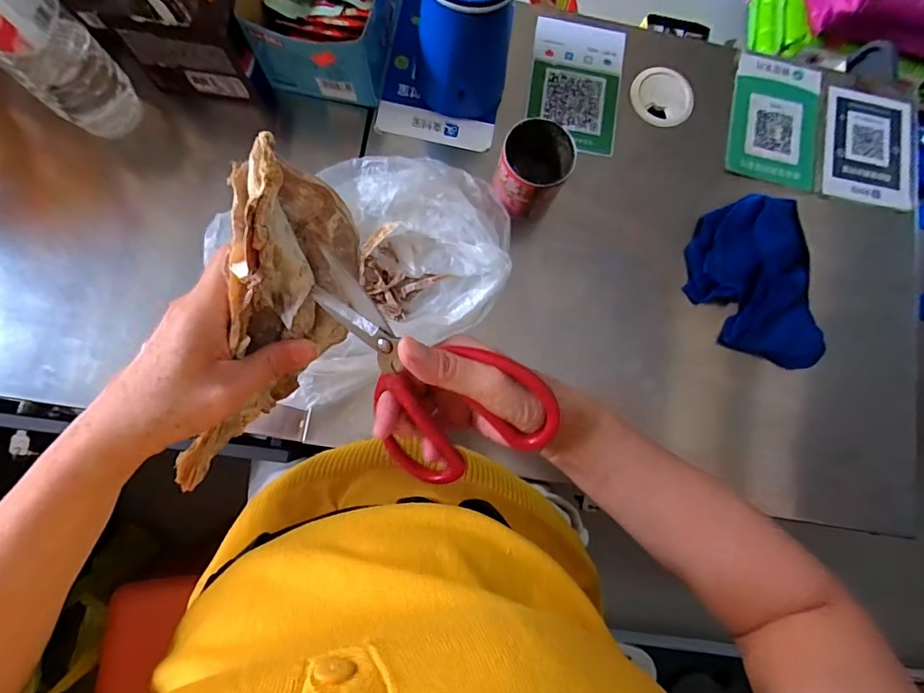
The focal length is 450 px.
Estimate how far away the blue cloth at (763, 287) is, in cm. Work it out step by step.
Edges: (753, 194), (754, 356)
Real size ≈ 16.1 cm
Size in pixels = sqrt((754 - 753)^2 + (356 - 194)^2) = 162 px
Distance from the camera = focal length * real size / size in pixels = 450 * 16.1 / 162 = 44.7 cm
